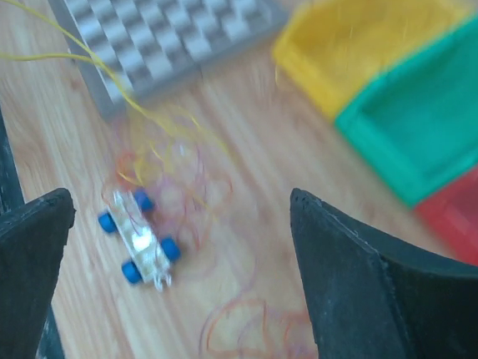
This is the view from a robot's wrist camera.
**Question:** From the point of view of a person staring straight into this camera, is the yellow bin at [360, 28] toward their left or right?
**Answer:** left

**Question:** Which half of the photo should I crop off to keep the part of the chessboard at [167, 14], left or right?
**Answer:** right

